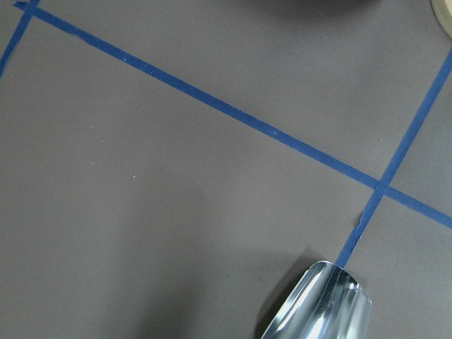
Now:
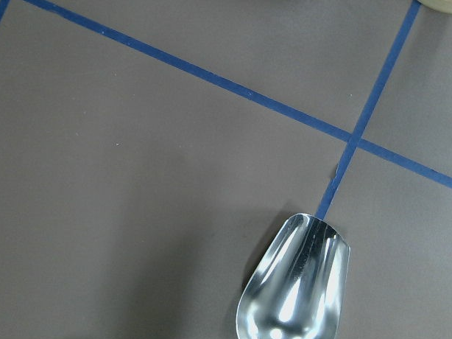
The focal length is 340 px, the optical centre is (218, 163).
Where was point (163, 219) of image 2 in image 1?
[178, 257]
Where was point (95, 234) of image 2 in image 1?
[106, 268]
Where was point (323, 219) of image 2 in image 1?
[344, 267]
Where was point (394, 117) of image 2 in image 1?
[425, 166]
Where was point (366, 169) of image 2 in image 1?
[392, 219]
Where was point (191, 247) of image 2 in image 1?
[205, 288]
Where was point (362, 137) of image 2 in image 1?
[390, 185]
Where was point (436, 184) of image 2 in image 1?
out of view
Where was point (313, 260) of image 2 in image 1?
[332, 310]
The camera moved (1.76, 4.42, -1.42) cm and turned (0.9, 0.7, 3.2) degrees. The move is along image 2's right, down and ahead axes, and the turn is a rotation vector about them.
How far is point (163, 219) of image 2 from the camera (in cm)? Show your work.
Match in image 1: (178, 257)
Lens distortion: small
With the camera's turn undone = (178, 257) rotated by (-0.9, -0.7, -3.2) degrees = (179, 265)
Shift in y = 265 - 219 = 46 px
Pixels from centre = 265 - 163 = 102 px
Depth = (focal length * move down - pixels from centre * move ahead) / shift = (340 * 4.42 - 102 * (-1.42)) / 46 = (1502.8 - (-144.84)) / 46 = 1647.64 / 46 = 35.8 cm
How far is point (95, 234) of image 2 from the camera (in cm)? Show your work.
Match in image 1: (106, 268)
Lens distortion: small
With the camera's turn undone = (106, 268) rotated by (-0.9, -0.7, -3.2) degrees = (107, 281)
Shift in y = 281 - 234 = 47 px
Pixels from centre = 281 - 163 = 118 px
Depth = (focal length * move down - pixels from centre * move ahead) / shift = (340 * 4.42 - 118 * (-1.42)) / 47 = (1502.8 - (-167.56)) / 47 = 1670.36 / 47 = 35.5 cm
